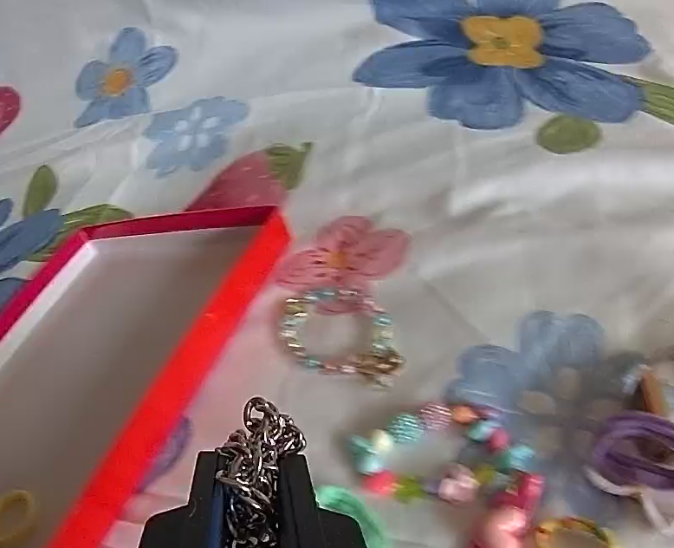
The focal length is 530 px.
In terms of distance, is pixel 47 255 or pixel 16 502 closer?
pixel 16 502

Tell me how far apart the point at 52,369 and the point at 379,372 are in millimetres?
229

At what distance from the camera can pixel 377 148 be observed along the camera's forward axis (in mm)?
394

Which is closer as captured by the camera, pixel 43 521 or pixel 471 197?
pixel 43 521

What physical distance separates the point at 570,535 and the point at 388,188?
246 millimetres

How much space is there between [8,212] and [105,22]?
0.26m

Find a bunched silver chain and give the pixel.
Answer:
[263,444]

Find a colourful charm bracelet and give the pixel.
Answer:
(458,473)

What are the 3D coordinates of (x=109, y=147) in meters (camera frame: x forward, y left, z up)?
(0.516, 0.234, 0.138)

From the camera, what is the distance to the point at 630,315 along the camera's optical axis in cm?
23.9

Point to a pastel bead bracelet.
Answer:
[338, 335]

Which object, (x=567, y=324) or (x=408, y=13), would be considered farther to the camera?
(x=408, y=13)

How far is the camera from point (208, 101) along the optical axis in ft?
1.72

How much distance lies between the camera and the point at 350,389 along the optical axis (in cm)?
25.2

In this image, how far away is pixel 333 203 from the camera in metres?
0.36

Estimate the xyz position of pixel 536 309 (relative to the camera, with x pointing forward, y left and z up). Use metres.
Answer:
(0.257, -0.102, -0.016)

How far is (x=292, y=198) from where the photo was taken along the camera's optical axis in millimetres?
382

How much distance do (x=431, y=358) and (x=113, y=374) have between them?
19.1 cm

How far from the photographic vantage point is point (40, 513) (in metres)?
0.23

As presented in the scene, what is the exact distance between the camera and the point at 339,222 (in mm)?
351
